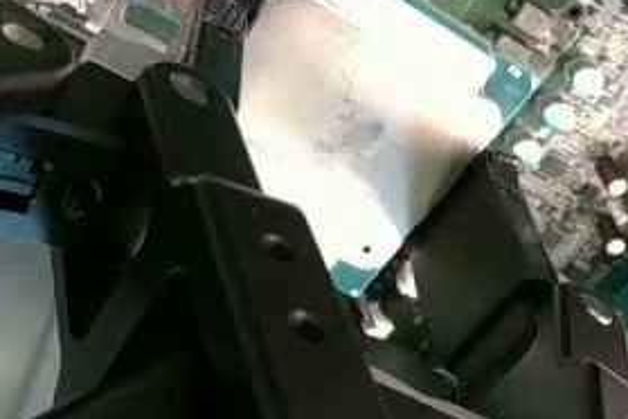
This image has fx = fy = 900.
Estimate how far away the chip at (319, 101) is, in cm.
15.6
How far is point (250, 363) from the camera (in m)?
0.077
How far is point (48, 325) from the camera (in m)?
0.238
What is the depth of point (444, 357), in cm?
14.4
